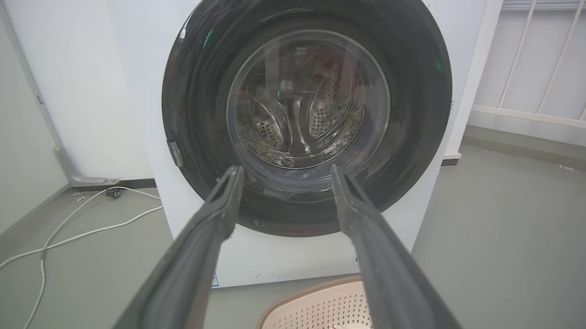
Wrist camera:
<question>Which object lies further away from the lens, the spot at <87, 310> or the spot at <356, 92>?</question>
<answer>the spot at <87, 310></answer>
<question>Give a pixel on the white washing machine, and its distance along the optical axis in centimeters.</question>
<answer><284, 260>, 57.3cm</answer>
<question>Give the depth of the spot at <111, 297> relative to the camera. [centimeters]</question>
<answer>about 60.6cm</answer>
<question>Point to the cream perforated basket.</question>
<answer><302, 301></answer>
